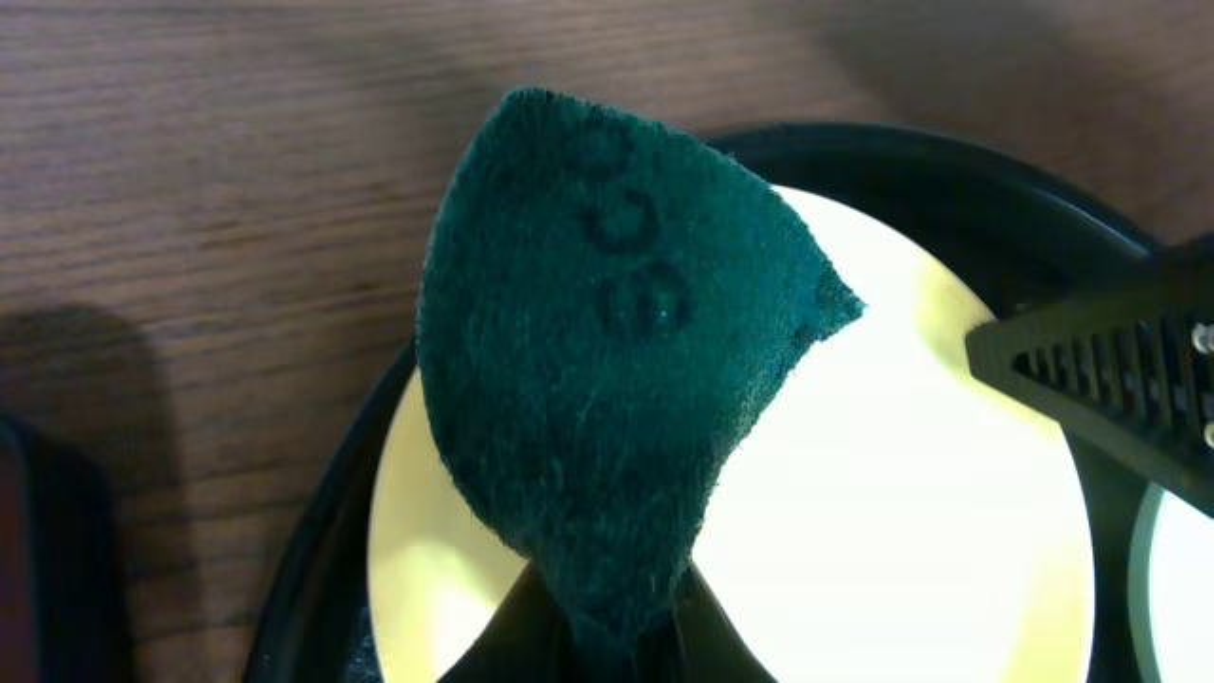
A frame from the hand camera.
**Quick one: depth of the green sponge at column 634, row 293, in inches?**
2.7 inches

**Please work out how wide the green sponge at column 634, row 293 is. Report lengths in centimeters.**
4.1 centimeters

